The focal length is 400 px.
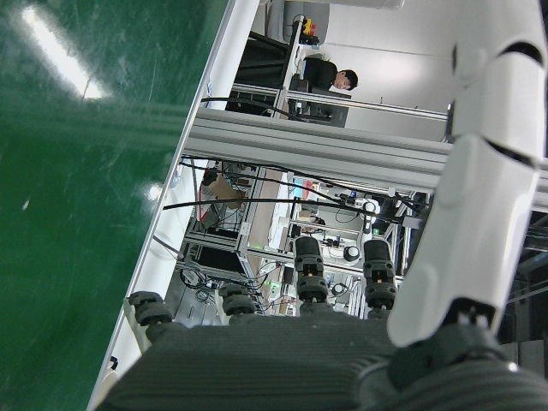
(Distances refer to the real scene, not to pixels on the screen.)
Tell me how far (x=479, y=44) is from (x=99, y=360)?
0.921 ft

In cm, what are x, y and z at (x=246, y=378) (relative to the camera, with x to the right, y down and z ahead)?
(-0.6, 3.6, 8.5)

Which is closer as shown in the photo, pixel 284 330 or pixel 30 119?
pixel 284 330

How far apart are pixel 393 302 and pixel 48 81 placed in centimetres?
19.7

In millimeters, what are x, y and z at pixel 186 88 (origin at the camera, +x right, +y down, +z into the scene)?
(-75, -101, 336)

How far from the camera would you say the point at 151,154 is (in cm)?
28.8

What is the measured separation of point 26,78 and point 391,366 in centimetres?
15.5

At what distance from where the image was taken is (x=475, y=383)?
7.0 centimetres

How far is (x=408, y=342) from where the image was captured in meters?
0.084

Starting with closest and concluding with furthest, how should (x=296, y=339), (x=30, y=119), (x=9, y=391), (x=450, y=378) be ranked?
(x=450, y=378)
(x=296, y=339)
(x=30, y=119)
(x=9, y=391)

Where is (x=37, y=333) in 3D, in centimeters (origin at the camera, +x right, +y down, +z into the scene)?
(-11.3, 6.0, 18.9)

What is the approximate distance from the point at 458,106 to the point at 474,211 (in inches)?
1.03

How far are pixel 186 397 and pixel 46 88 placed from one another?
138mm

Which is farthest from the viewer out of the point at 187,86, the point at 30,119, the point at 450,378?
the point at 187,86

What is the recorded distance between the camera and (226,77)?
1335 mm

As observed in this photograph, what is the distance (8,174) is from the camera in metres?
0.146

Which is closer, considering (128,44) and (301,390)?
(301,390)

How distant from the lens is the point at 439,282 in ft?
0.264

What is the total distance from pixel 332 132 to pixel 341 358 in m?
0.431

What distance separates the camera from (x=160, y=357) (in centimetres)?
9.1

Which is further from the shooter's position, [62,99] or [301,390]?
[62,99]

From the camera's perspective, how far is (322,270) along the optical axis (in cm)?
23.6

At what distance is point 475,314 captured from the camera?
0.253ft
